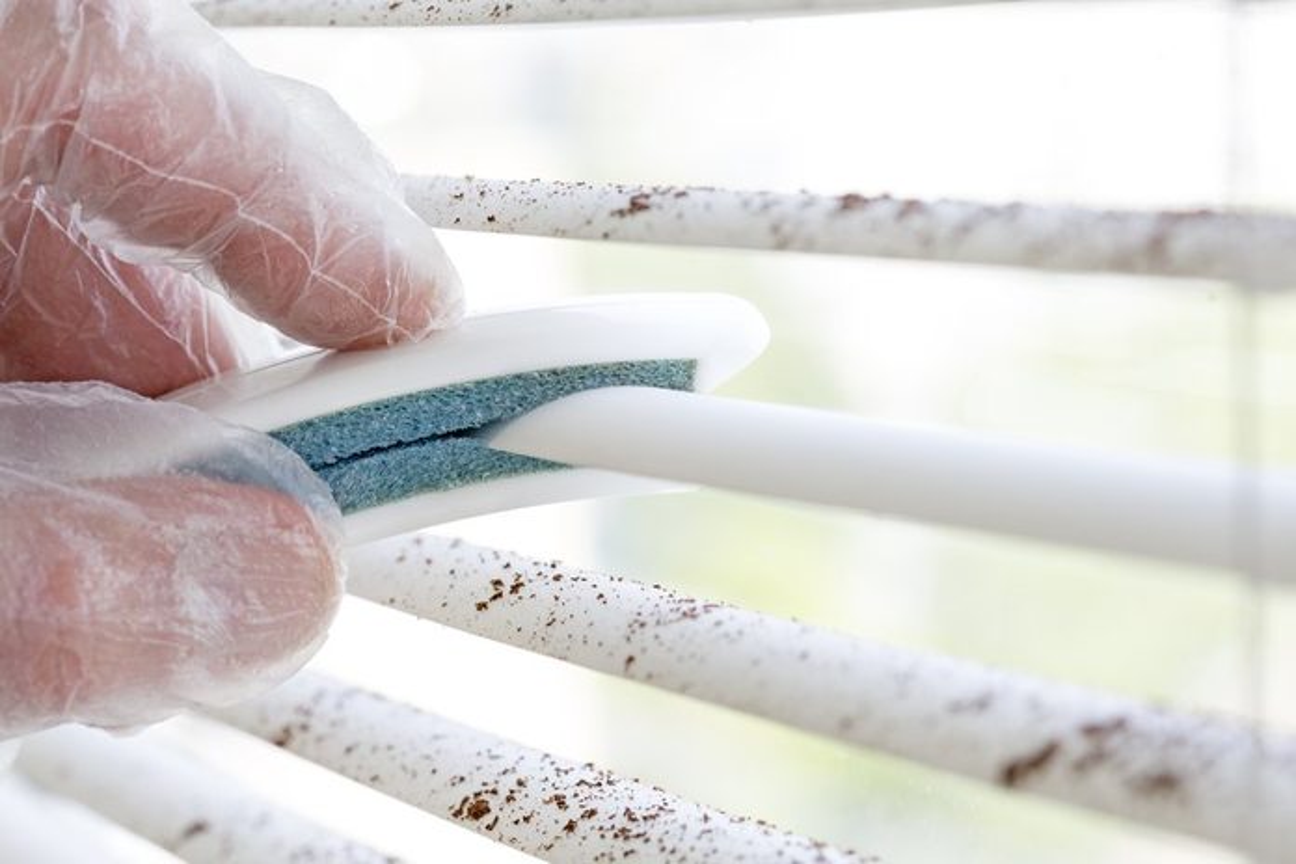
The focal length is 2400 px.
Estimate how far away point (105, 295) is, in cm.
28.1
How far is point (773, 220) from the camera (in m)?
0.230
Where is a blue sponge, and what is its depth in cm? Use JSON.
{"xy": [449, 431], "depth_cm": 25.1}
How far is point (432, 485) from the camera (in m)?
0.255
